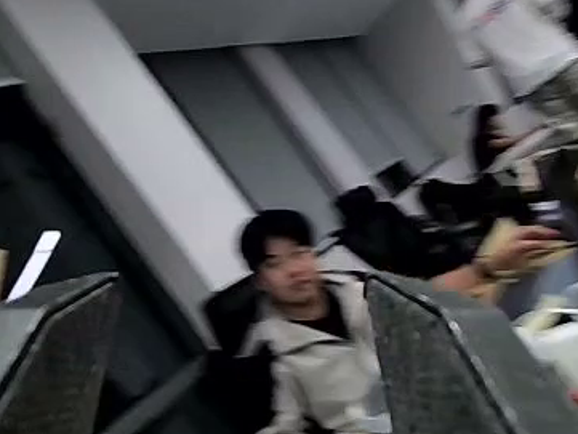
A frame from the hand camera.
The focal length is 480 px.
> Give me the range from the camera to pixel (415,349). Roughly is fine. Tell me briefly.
From the lens, pixel (415,349) is about 8 cm away.
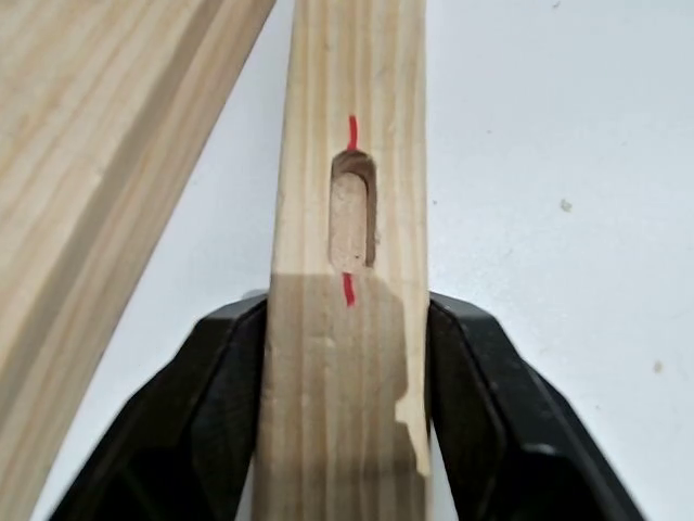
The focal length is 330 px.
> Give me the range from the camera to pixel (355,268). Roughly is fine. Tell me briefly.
From the lens, pixel (355,268) is about 9 cm away.
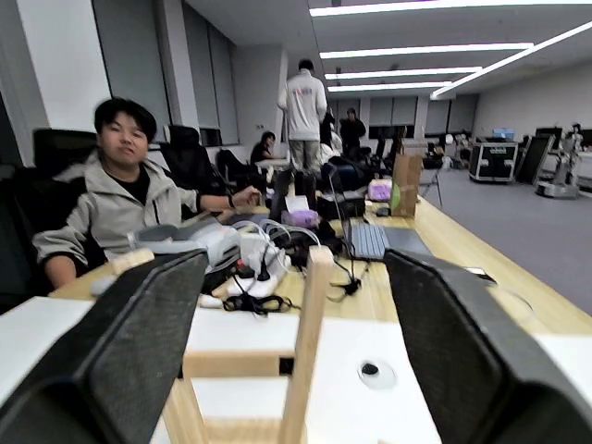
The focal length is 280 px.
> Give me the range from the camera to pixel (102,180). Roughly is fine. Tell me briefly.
From the lens, pixel (102,180) is about 103 cm away.
